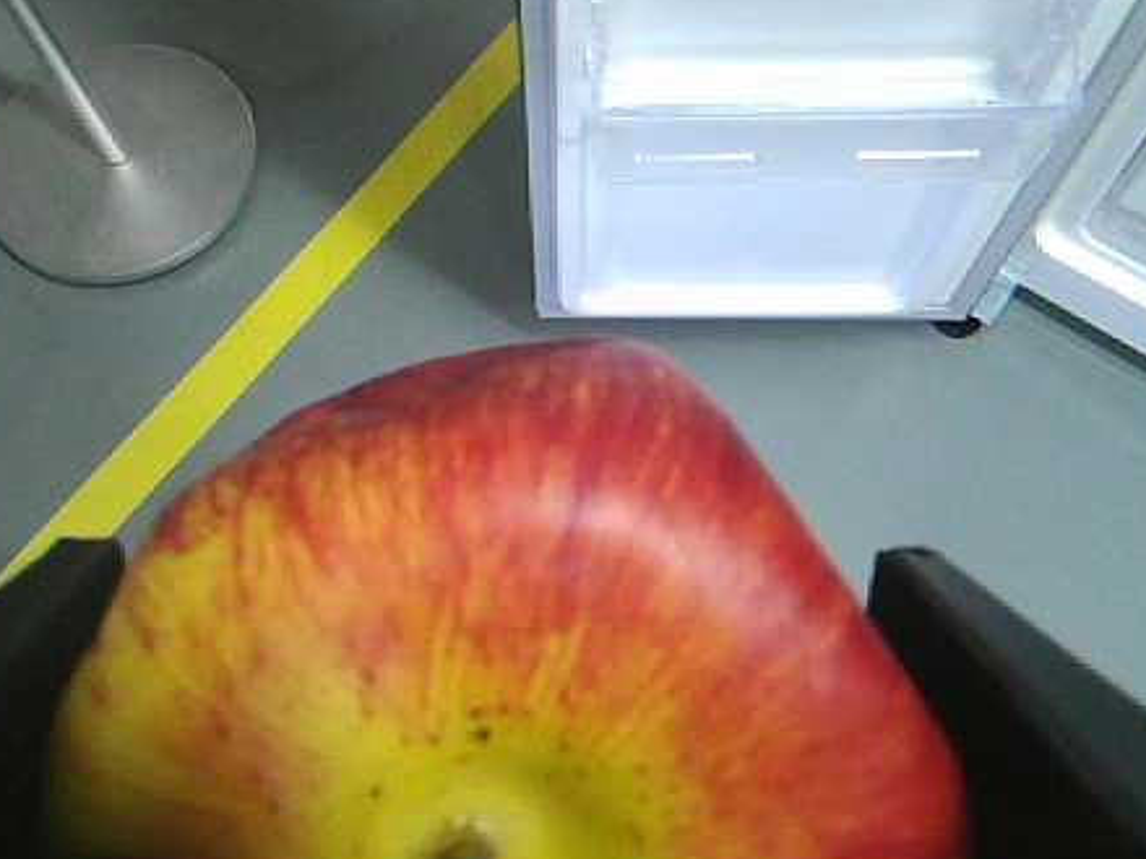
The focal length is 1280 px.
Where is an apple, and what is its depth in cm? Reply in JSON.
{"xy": [488, 680], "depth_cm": 9.0}
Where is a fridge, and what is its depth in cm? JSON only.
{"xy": [915, 24], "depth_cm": 77.7}
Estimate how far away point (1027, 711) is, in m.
0.086
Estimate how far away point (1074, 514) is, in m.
1.114
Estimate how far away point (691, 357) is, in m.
1.201
